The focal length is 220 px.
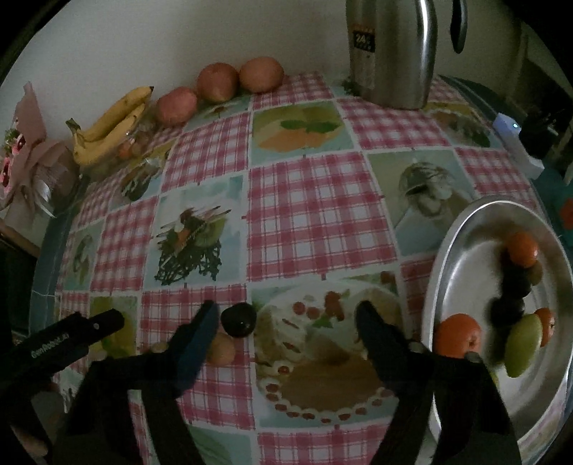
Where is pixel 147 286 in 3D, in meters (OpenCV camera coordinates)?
(-0.147, 0.043, 0.199)

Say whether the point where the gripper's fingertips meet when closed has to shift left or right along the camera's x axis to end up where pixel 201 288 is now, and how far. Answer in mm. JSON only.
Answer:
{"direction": "left", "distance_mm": 76}

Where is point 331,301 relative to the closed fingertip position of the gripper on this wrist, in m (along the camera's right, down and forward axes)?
(0.033, 0.006, 0.031)

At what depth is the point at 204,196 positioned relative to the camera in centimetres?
22.9

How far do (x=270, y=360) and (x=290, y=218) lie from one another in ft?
0.40

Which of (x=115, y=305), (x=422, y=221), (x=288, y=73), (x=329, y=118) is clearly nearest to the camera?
(x=422, y=221)

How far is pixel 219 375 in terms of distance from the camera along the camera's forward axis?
5.96 inches

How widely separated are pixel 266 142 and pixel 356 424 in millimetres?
295

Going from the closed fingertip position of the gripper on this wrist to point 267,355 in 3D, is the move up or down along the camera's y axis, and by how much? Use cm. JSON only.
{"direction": "down", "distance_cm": 4.7}

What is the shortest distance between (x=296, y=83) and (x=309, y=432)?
1.509 ft

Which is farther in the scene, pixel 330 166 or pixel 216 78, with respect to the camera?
pixel 216 78

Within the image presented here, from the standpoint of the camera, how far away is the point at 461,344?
0.319ft

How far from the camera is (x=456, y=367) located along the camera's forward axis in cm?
5.1

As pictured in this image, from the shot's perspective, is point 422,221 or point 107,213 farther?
point 107,213

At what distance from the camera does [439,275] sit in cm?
11.9

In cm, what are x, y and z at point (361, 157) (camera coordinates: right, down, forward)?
(8.0, -9.3, 20.9)

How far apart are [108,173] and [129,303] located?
313 millimetres

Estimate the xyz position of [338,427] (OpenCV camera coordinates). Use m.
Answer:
(0.039, 0.135, 0.118)

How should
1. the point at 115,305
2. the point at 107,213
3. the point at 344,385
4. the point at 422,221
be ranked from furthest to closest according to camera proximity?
the point at 107,213 → the point at 115,305 → the point at 422,221 → the point at 344,385

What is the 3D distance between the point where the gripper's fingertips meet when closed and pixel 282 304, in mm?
39

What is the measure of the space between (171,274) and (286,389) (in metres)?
0.15

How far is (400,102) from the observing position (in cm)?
22.8

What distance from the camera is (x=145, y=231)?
9.08 inches

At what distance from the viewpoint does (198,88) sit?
0.29m

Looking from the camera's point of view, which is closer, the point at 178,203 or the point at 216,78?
the point at 178,203

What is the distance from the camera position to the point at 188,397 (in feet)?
0.48

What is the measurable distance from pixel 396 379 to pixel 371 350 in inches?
0.94
